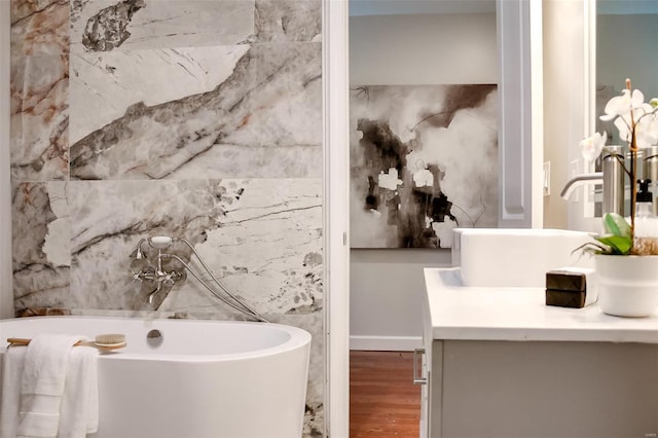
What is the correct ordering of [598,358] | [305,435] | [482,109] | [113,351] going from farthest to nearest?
[482,109], [305,435], [113,351], [598,358]

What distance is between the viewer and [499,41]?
2.45 meters

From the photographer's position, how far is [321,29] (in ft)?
7.48

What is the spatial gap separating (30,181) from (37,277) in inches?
17.4

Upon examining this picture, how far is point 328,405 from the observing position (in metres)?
2.30

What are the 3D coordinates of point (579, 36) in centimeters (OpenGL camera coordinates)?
(74, 54, -159)

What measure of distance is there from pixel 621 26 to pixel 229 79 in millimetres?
1589

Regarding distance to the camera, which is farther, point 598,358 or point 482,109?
point 482,109

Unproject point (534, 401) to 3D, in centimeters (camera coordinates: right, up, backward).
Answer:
(26, -24, -69)

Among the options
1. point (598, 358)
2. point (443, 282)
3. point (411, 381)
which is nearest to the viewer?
point (598, 358)

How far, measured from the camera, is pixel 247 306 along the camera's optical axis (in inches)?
92.0

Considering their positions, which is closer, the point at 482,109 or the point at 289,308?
the point at 289,308

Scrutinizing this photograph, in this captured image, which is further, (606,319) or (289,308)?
(289,308)

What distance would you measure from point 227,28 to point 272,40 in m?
0.21

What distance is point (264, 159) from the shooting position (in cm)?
232

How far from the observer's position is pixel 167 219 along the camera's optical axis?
93.9 inches

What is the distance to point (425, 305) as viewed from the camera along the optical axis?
123cm

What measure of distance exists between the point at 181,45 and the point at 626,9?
1.80 m

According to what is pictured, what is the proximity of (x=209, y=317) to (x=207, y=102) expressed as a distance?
0.95 m

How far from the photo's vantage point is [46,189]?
2.47m

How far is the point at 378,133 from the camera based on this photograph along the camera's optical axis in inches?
162

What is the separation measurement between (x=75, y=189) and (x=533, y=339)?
2.27m

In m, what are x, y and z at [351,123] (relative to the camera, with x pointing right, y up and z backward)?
(0.17, 0.73, -4.15)
